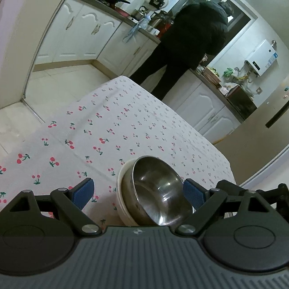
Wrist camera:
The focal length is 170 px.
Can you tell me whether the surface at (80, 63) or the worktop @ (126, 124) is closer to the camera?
worktop @ (126, 124)
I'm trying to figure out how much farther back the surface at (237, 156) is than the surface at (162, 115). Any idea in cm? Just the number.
58.3
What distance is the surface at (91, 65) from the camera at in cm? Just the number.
174.7
